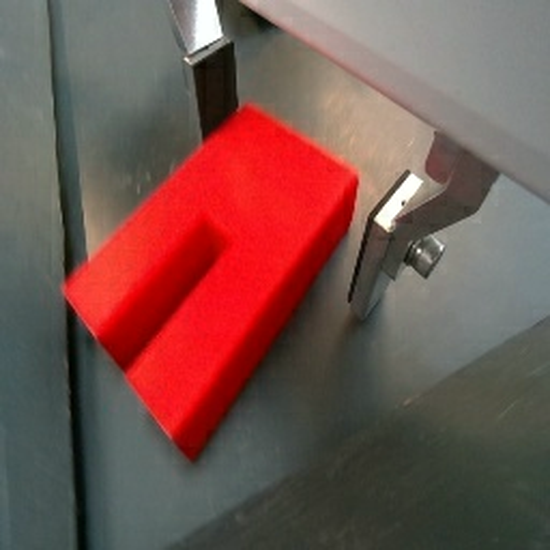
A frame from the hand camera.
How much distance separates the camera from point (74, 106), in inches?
8.3
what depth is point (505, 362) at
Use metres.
0.107
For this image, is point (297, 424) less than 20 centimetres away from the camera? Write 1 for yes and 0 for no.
1
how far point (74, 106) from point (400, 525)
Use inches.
9.4
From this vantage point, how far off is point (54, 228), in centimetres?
14.8
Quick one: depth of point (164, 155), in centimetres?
18.4
